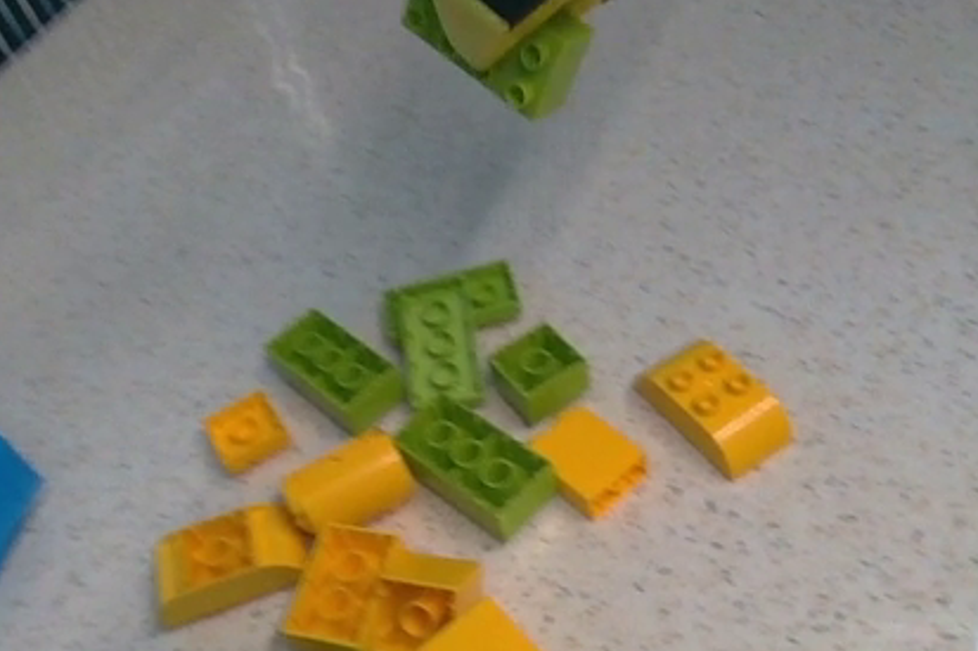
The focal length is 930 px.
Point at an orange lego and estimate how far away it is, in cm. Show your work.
Pixel: (730, 417)
Edge pixels: (670, 359), (771, 456)
Size in pixels = sqrt((771 - 670)^2 + (456 - 359)^2) = 140 px
True size ≈ 5.6 cm
Depth = focal length * true size / size in pixels = 930 * 5.6 / 140 = 37.2 cm
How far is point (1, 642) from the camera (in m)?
0.384
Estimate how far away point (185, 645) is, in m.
0.367
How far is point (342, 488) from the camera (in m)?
0.361
